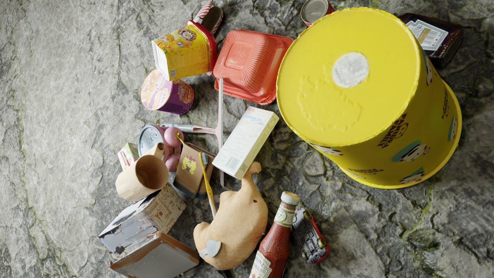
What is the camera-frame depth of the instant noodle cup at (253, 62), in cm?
80.3
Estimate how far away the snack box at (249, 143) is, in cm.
75.9
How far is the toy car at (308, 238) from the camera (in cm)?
66.2
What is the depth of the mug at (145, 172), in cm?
82.9
